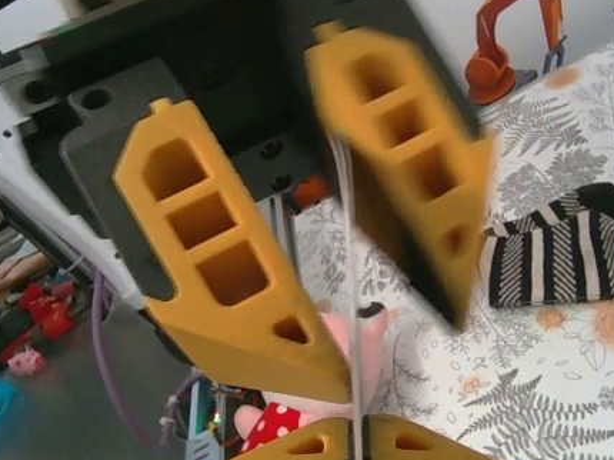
Can you estimate how far the spot at pixel [536, 147] is from the spot at pixel [40, 296]?
[A] 62.1 inches
[B] 31.4 inches

B

Give me the depth of the striped sock near [570, 257].
[A] 3.9 inches
[B] 36.4 inches
[C] 17.3 inches
[D] 8.2 inches

C

What's the z-distance of the spot at pixel [40, 296] from the camera?
[A] 135.7 inches
[B] 37.6 inches
[C] 57.7 inches
[D] 88.5 inches

B

